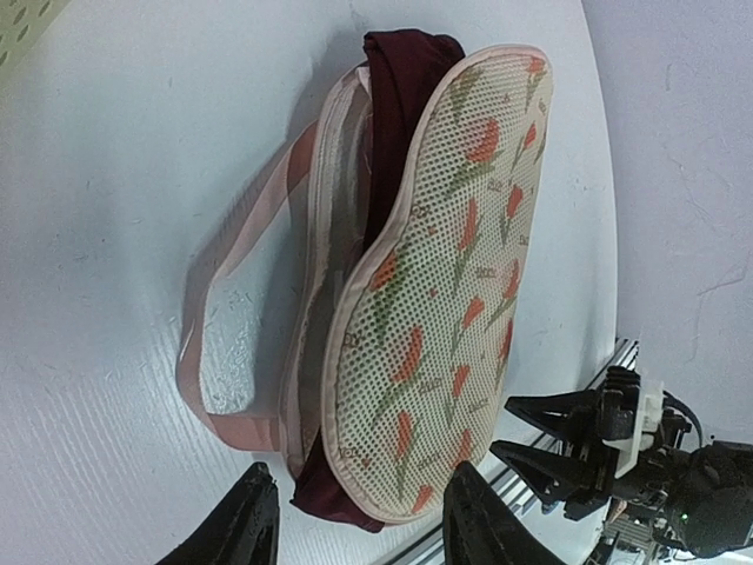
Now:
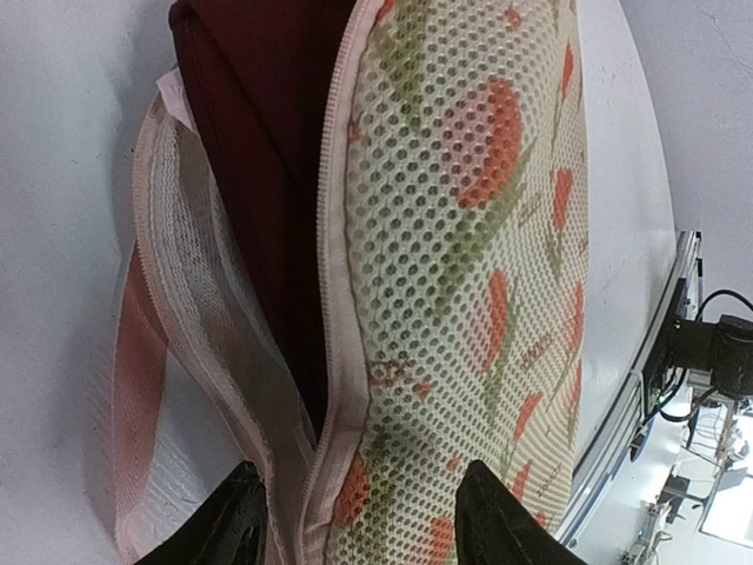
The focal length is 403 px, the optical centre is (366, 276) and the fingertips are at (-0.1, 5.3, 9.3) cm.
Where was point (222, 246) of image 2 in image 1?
[355, 146]
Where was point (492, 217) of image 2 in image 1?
[477, 169]
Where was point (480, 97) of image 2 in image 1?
[483, 122]
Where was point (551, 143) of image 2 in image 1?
[512, 164]
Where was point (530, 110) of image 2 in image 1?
[503, 136]
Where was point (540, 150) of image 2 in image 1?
[505, 159]
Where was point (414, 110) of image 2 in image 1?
[457, 116]
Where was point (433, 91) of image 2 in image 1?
[466, 113]
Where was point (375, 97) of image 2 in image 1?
[445, 106]
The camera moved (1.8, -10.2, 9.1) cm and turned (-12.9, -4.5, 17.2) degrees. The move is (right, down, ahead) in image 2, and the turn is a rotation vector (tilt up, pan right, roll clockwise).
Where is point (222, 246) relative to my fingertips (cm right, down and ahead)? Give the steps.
Same point in image 1: (355, 146)
Lens distortion: small
With the camera's turn undone = (355, 146) rotated by (12.9, 4.5, -17.2) degrees = (330, 44)
Shift in y = 44 - 246 = -202 px
Pixels from centre = 44 - 276 = -232 px
Depth = (focal length · move down - pixels from centre · move ahead) / shift = (403 · (-10.2) - (-232) · 9.1) / (-202) = (-4110.6 - (-2111.2)) / (-202) = -1999.4 / (-202) = 9.9 cm
Right of the camera ≈ -3.7 cm
Down from the camera ≈ -0.8 cm
Offset = (right, down, depth) - fingertips = (-3.7, -0.8, 9.9) - (-0.1, 5.3, 9.3) = (-3.6, -6.1, 0.6) cm
Between the fingers? no
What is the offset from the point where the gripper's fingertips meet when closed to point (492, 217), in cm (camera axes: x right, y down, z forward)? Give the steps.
Same point in image 1: (477, 169)
Lens distortion: small
With the camera's turn undone = (477, 169) rotated by (12.9, 4.5, -17.2) degrees = (469, 23)
Shift in y = 23 - 217 = -194 px
Pixels from centre = 23 - 276 = -253 px
Depth = (focal length · move down - pixels from centre · move ahead) / shift = (403 · (-10.2) - (-253) · 9.1) / (-194) = (-4110.6 - (-2302.3)) / (-194) = -1808.3 / (-194) = 9.3 cm
Right of the camera = (x - centre x) · depth / focal length = (492 - 366) · 9.3 / 403 = 2.9 cm
Down from the camera = (y - centre y) · depth / focal length = (217 - 276) · 9.3 / 403 = -1.4 cm
Offset = (right, down, depth) - fingertips = (2.9, -1.4, 9.3) - (-0.1, 5.3, 9.3) = (3.0, -6.7, 0.0) cm
Between the fingers? no
